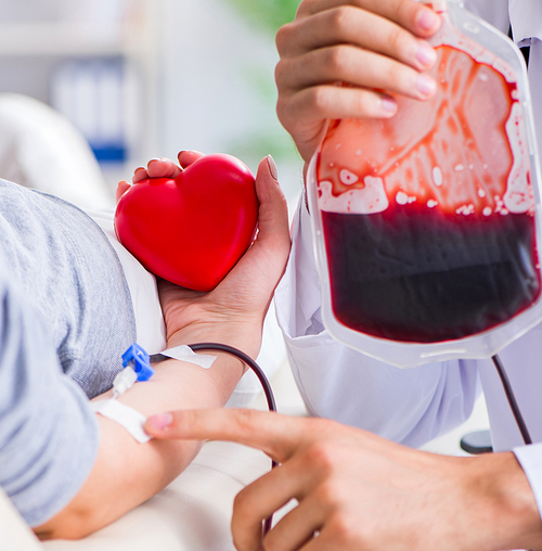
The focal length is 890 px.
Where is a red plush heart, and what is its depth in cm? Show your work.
Position in the image: (191, 221)
Edges: (128, 250), (255, 191)
Size in pixels = √((255 - 128)² + (250 - 191)²) = 140 px
Real size ≈ 9.3 cm
Depth = focal length × real size / size in pixels = 890 × 9.3 / 140 = 59.1 cm
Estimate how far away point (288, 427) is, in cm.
42.2
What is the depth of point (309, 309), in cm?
60.4
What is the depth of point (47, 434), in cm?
38.9
